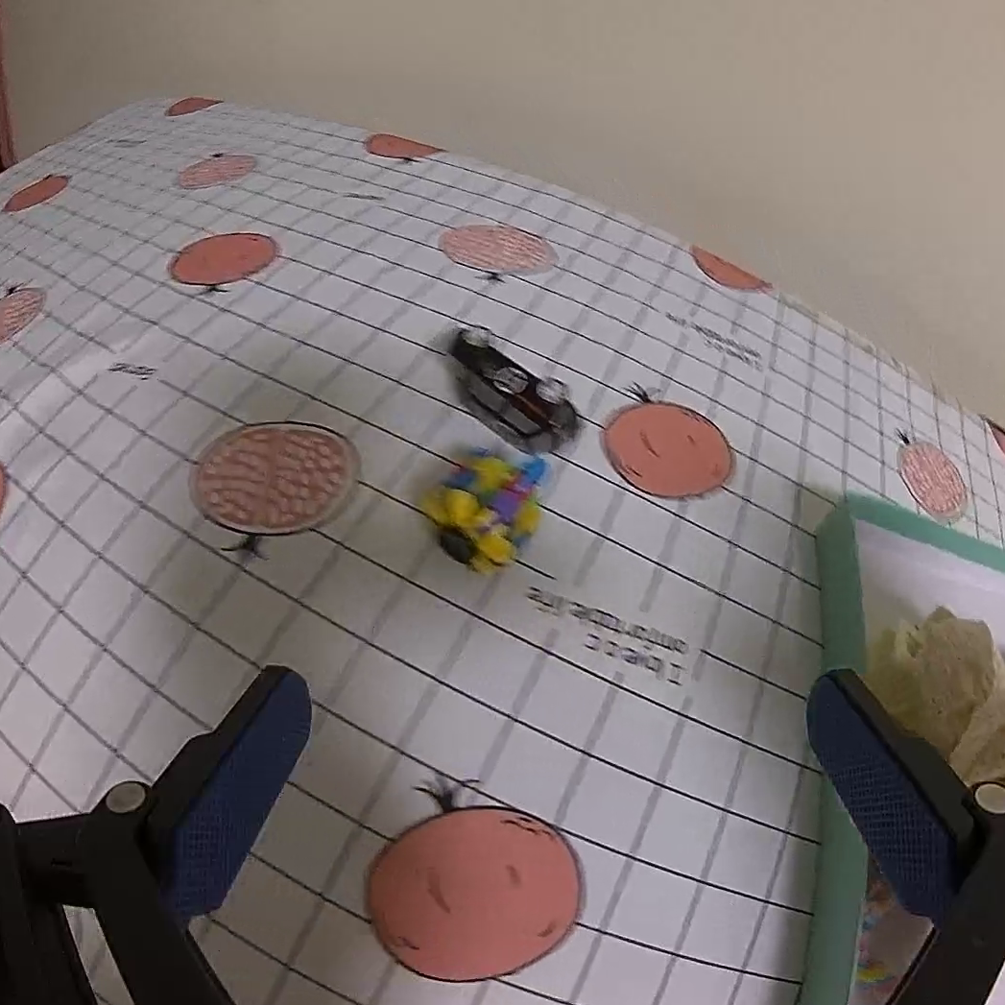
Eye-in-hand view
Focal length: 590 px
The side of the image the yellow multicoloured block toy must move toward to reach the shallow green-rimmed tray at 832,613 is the right.
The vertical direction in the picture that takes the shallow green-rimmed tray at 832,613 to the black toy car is up.
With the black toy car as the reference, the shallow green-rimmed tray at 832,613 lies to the right in the picture.
